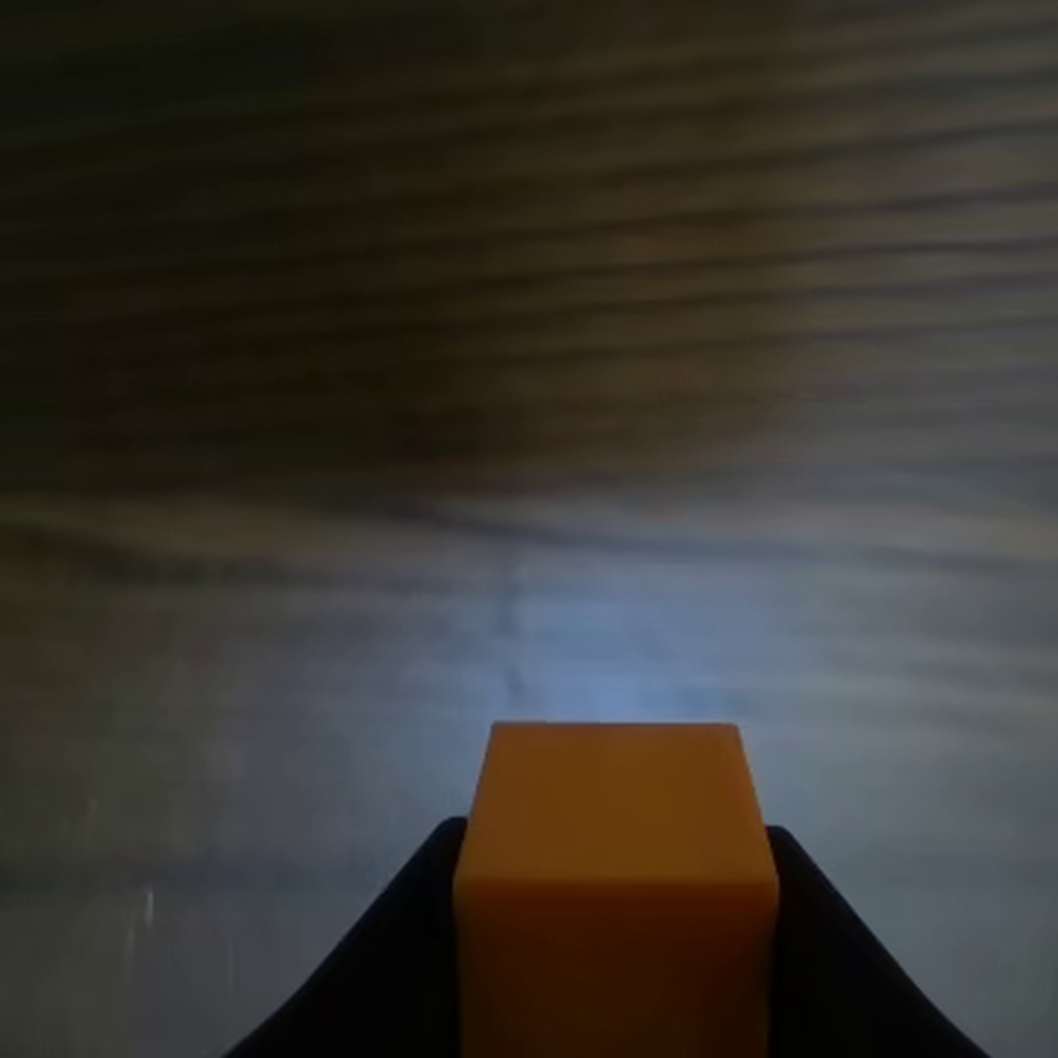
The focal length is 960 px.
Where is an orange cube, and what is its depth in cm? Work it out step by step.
Location: (612, 880)
Edges: (454, 890), (777, 890)
Apparent size = 777 - 454 = 323 px
Physical size ≈ 2.7 cm
Depth = focal length * physical size / apparent size = 960 * 2.7 / 323 = 8.0 cm
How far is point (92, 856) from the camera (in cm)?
18.8
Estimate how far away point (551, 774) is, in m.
0.092
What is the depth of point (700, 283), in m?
0.168
